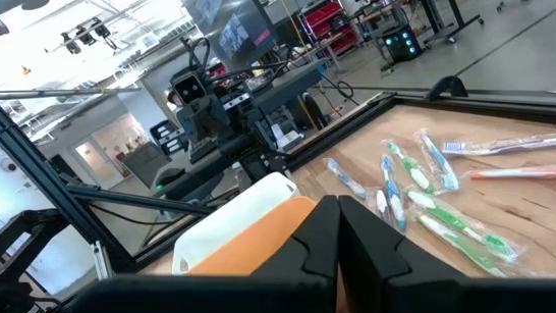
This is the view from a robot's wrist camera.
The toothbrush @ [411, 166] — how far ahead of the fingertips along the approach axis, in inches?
14.0 in along the approach axis.

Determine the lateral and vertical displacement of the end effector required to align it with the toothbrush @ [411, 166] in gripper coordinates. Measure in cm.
It's 14.6 cm right and 13.5 cm down in the gripper's frame.

